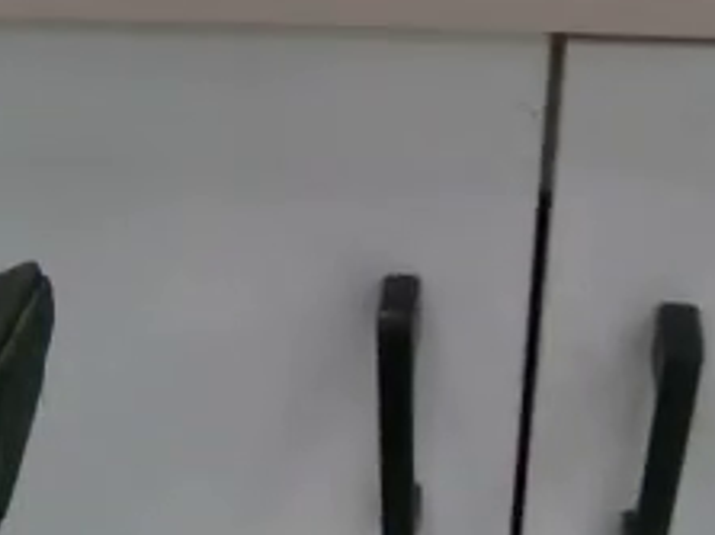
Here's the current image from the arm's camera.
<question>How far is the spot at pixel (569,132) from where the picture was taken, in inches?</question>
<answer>12 in</answer>
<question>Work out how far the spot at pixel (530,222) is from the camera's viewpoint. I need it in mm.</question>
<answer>314 mm</answer>
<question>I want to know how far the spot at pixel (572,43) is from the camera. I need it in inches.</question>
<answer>11 in</answer>
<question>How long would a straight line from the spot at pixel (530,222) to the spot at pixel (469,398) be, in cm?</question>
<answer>7 cm</answer>
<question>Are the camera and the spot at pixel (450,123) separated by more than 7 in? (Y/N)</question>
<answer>Y</answer>
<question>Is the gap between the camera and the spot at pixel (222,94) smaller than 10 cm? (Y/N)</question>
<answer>N</answer>
